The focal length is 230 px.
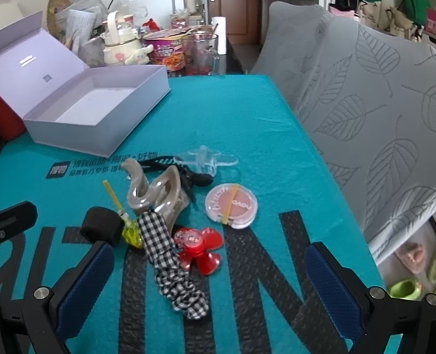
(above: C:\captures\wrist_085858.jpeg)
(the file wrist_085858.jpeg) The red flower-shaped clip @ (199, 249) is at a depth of 19.2 cm.
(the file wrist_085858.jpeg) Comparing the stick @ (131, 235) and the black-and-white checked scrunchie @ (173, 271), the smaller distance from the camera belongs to the black-and-white checked scrunchie.
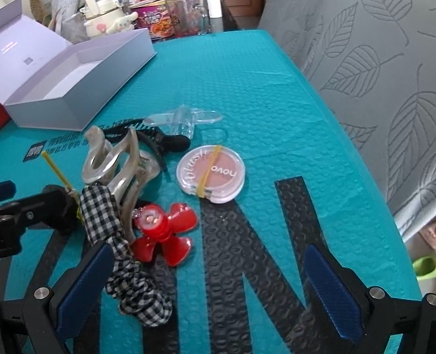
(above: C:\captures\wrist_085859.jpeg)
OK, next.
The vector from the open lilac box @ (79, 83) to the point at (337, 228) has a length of 31.8 cm.
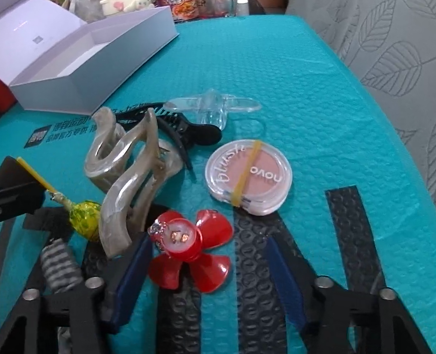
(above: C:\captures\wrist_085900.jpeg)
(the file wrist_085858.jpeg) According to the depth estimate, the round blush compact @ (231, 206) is 23.6 cm from the camera.
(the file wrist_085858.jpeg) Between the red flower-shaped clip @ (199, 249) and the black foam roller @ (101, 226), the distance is 9.2 cm.
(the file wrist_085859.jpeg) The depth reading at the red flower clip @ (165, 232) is 14.7 cm.
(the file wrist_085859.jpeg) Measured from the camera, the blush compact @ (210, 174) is 18.0 cm away.
